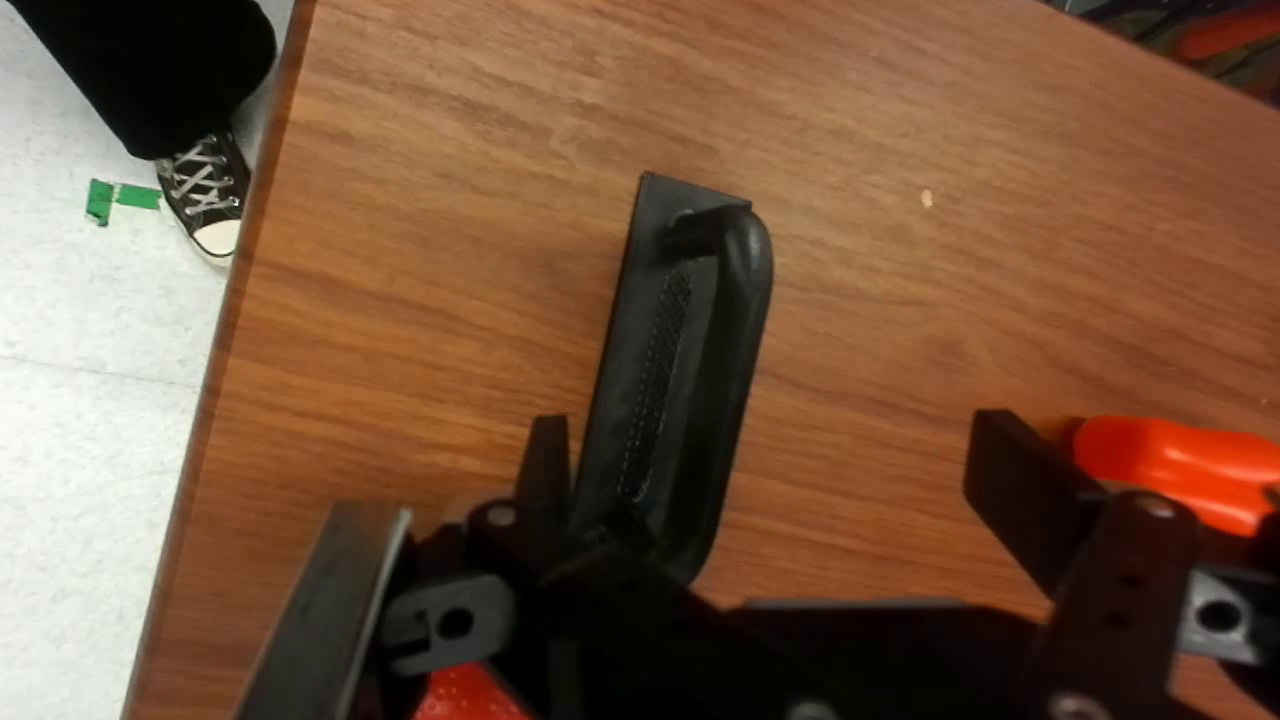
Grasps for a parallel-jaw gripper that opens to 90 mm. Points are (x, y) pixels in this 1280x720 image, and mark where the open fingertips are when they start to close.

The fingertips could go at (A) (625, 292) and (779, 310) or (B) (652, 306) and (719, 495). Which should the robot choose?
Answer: A

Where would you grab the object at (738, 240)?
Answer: [[582, 360], [794, 373]]

